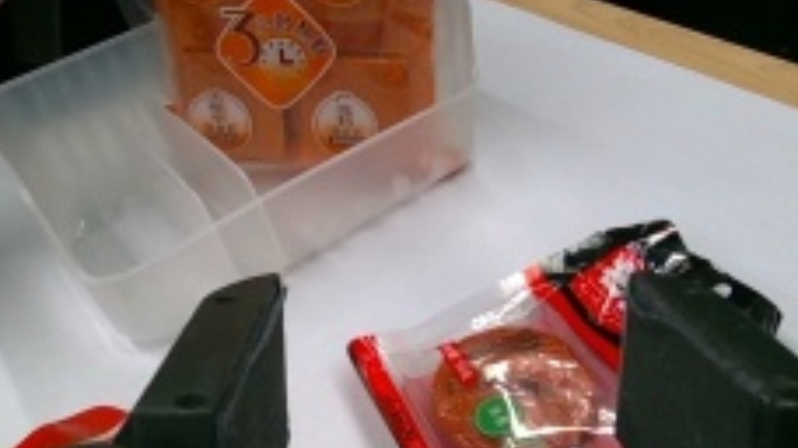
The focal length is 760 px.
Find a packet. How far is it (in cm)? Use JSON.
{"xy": [313, 22], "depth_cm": 37.4}
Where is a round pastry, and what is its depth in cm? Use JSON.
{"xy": [512, 383], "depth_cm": 28.1}
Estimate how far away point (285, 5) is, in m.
0.370
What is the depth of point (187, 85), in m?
0.402
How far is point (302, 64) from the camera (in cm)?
38.8
